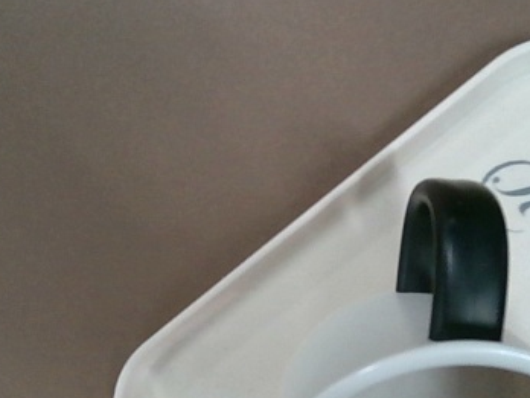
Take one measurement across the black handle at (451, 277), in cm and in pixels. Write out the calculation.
Real span ~ 3.4 cm
Opposite edges: (448, 340), (458, 180)
Span in pixels = sqrt((458 - 448)**2 + (340 - 180)**2) = 160 px
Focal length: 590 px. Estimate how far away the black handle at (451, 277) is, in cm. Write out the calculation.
Distance = focal length * real span / span in pixels = 590 * 3.4 / 160 = 12.5 cm
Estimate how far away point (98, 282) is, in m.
0.223
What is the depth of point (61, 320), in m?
0.226
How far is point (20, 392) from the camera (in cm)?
23.3
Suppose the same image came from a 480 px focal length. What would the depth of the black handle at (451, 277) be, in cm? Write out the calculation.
Distance = focal length * real span / span in pixels = 480 * 3.4 / 160 = 10.2 cm
